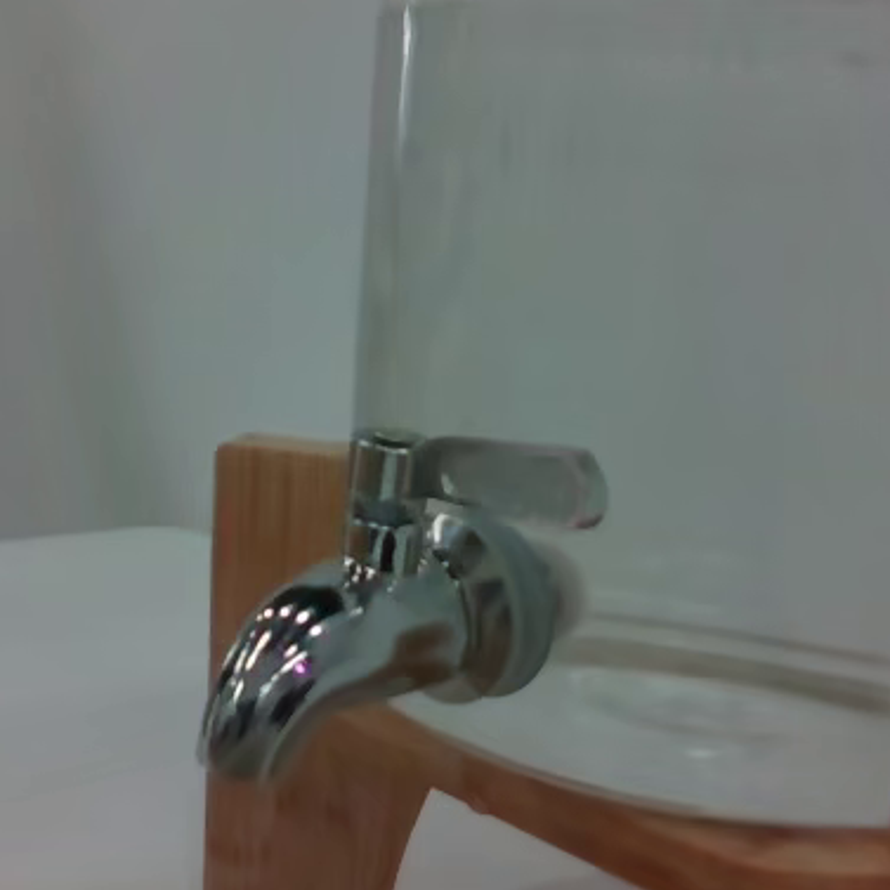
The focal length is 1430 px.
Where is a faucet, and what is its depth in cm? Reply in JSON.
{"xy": [367, 631], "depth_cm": 23.0}
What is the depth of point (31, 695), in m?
0.546
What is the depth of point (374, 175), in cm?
27.0
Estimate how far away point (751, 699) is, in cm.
23.9
